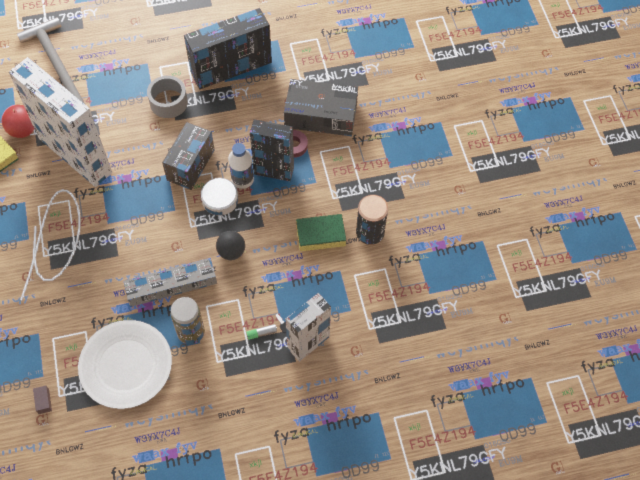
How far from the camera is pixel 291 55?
2.397 m

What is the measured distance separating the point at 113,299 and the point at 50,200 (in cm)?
30.3

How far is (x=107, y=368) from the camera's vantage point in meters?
2.001

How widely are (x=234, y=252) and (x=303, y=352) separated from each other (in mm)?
277

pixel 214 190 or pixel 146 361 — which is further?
pixel 214 190

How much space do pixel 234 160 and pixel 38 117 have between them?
0.457 m

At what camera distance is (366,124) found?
230.1 cm

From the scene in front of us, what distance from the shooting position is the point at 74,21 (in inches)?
96.11

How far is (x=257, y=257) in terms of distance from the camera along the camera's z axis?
6.991ft

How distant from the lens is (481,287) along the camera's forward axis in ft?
6.896

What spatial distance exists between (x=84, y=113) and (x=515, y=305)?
102.8 cm

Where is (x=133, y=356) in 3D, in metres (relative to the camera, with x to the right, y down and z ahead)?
(-0.401, 0.251, 2.014)

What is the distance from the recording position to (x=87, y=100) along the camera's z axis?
2326 mm

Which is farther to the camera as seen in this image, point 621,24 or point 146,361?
point 621,24

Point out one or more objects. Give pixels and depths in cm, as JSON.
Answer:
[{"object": "battery", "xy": [261, 331], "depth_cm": 202.9}, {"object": "can", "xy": [371, 219], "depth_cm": 204.2}]

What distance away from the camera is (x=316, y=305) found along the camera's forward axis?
1894mm

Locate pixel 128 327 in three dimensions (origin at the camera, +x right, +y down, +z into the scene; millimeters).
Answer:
(-417, 190, 2037)
